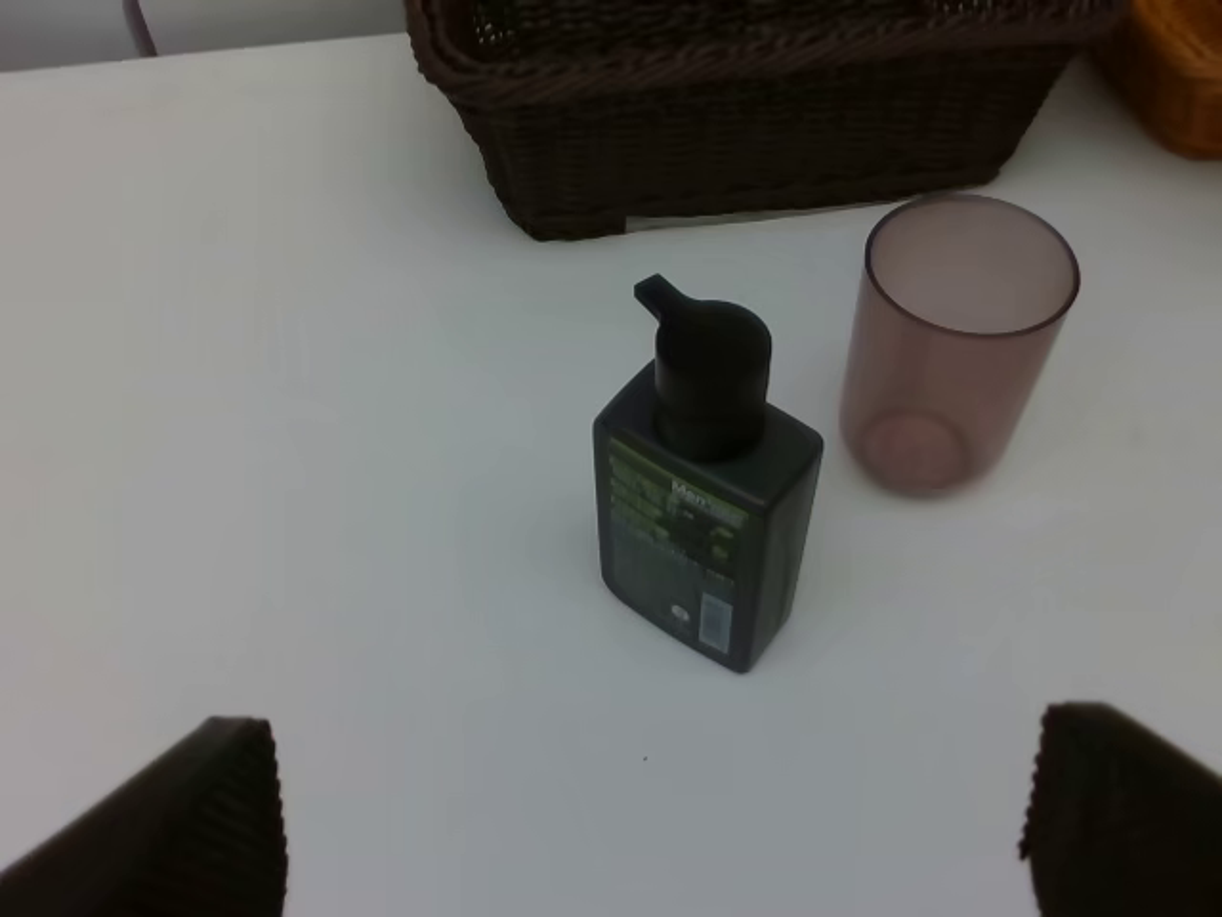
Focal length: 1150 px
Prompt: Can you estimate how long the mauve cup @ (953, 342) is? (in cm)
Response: 11.2 centimetres

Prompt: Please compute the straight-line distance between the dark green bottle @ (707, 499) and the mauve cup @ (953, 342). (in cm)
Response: 9.9 centimetres

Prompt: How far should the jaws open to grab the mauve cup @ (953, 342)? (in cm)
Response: 6.6 centimetres

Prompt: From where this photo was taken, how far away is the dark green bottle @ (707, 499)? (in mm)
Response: 328 millimetres

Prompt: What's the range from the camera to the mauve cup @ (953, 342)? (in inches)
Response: 14.3 inches

